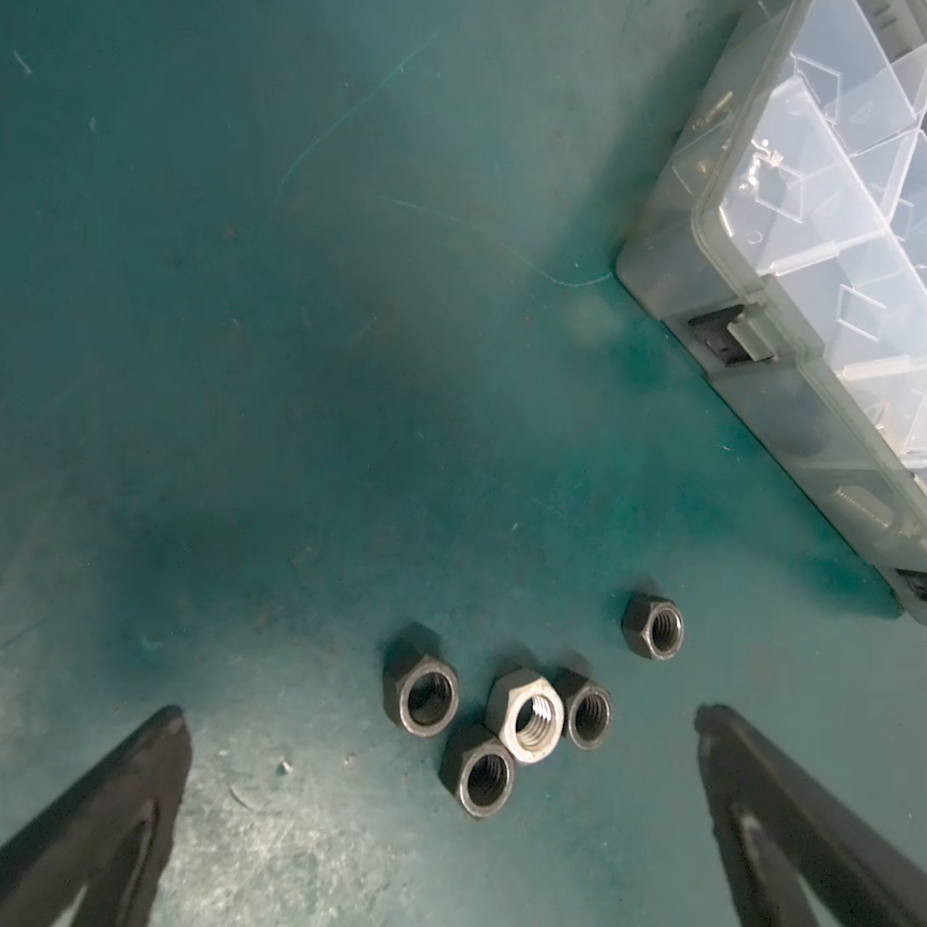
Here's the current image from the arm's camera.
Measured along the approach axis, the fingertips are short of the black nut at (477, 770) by 0.045 meters.
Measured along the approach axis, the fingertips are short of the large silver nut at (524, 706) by 0.062 meters.
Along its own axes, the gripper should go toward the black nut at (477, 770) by 0.013 meters to the right and 0.074 meters down.
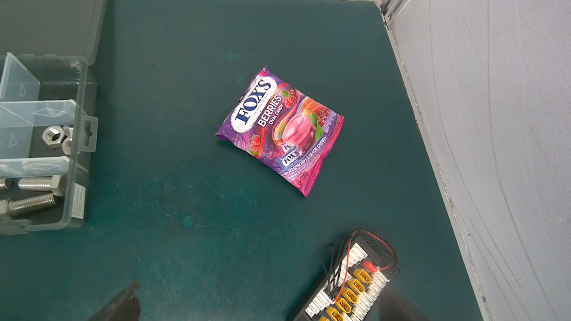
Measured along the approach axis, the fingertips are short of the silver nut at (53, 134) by 0.237 meters.
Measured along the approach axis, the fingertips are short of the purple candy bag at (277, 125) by 0.265 meters.
